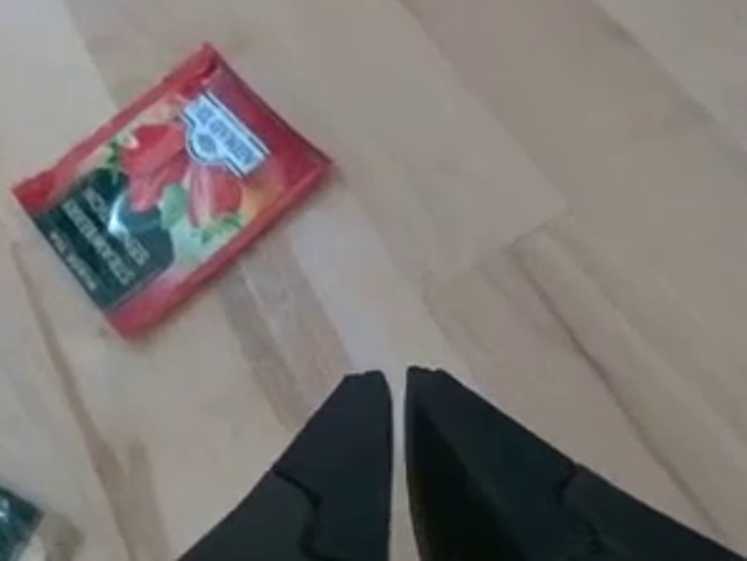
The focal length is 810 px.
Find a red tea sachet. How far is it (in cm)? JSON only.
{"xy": [164, 194], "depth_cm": 23.4}
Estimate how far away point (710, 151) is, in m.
0.212
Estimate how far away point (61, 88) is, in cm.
26.7
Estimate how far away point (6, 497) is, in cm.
20.5
